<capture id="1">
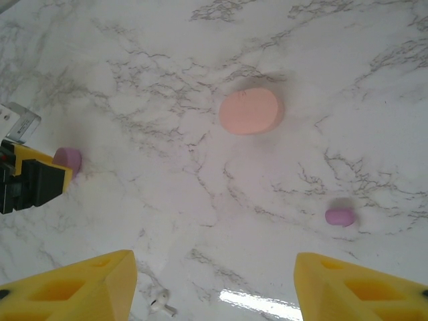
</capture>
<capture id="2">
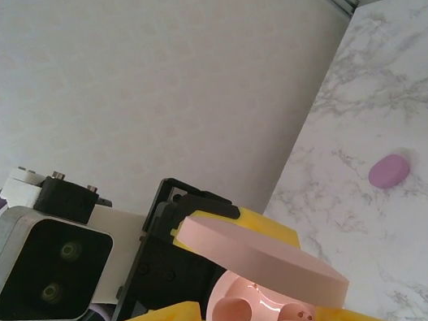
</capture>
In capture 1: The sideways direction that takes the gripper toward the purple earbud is right.
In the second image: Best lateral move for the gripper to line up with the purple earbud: right.
